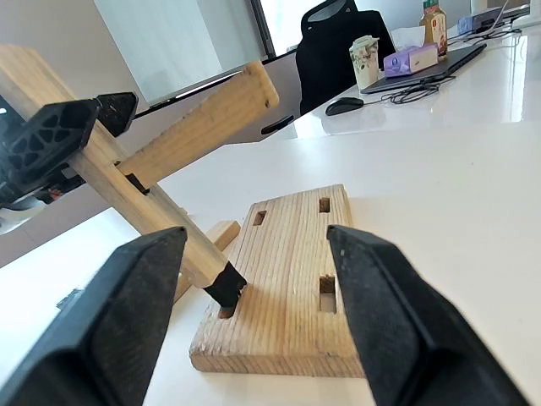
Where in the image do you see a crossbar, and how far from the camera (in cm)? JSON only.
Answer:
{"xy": [203, 117], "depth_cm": 14.1}

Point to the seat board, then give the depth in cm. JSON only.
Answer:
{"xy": [287, 288], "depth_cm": 20.7}

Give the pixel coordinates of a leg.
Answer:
(161, 223)

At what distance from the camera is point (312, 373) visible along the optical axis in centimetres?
16.5

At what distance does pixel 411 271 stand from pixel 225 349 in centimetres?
15.5

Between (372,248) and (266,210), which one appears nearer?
(372,248)

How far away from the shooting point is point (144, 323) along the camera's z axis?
0.072 metres

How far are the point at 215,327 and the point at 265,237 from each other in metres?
0.102

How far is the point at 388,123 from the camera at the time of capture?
54.6 cm

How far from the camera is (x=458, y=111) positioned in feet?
1.547

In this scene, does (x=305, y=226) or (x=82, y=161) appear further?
(x=305, y=226)

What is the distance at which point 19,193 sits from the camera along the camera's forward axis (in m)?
0.170

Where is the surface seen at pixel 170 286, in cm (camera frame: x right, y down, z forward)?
(-3.2, 2.4, 8.9)

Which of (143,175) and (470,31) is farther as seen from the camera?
(470,31)

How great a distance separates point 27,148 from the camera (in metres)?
0.155

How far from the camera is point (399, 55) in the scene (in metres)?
0.767

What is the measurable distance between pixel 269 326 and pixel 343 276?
0.368 ft

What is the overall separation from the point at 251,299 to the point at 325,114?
2.436ft

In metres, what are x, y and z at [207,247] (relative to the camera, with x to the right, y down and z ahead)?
(-0.043, 0.023, 0.198)

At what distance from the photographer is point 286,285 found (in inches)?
8.22
